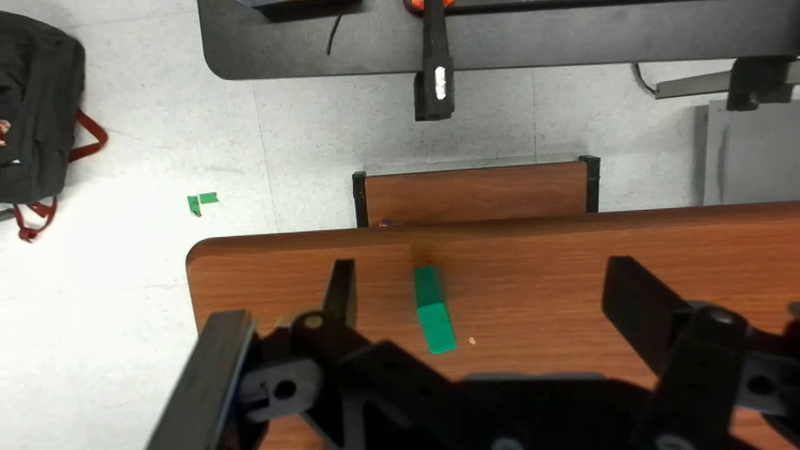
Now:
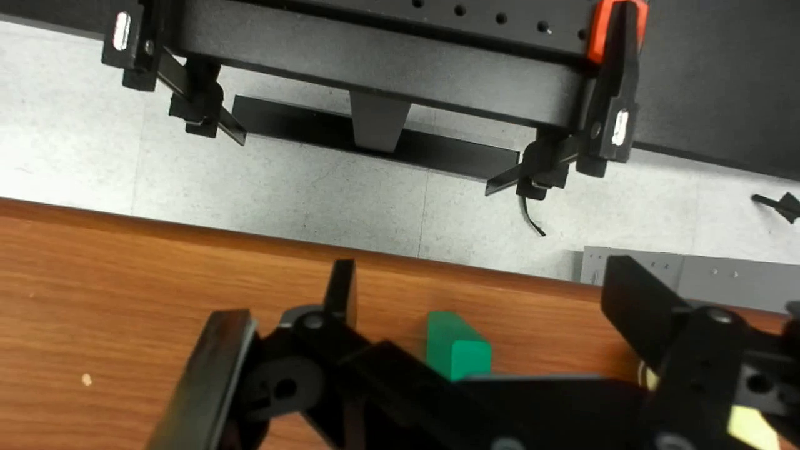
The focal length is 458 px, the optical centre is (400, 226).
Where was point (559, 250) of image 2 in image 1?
[678, 109]
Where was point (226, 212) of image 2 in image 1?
[348, 145]
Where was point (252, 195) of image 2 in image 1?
[368, 124]
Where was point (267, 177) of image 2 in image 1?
[377, 103]
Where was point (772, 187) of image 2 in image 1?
out of view
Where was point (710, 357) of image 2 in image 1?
on the gripper
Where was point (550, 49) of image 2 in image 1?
out of view
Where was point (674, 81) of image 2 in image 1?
out of view
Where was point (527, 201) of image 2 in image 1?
[640, 66]
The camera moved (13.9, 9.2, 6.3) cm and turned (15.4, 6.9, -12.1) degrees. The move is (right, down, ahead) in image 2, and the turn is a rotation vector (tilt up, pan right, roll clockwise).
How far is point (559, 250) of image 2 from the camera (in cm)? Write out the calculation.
In image 1: (678, 109)
Lens distortion: small
Without the rotation = (678, 109) rotated by (-15.4, -6.9, 12.1) degrees = (608, 287)
Disparity in x = 608 - 559 = 49 px
Pixels from centre = 608 - 400 = 208 px
Depth = (focal length * move right - pixels from centre * move ahead) / disparity = (458 * 13.9 - 208 * 6.3) / 49 = (6366.2 - 1310.4) / 49 = 5055.8 / 49 = 103.2 cm
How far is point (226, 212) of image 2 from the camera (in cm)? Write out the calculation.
In image 1: (348, 145)
Lens distortion: small
Without the rotation = (348, 145) rotated by (-15.4, -6.9, 12.1) degrees = (298, 253)
Disparity in x = 298 - 226 = 72 px
Pixels from centre = 298 - 400 = -102 px
Depth = (focal length * move right - pixels from centre * move ahead) / disparity = (458 * 13.9 - (-102) * 6.3) / 72 = (6366.2 - (-642.6)) / 72 = 7008.8 / 72 = 97.3 cm
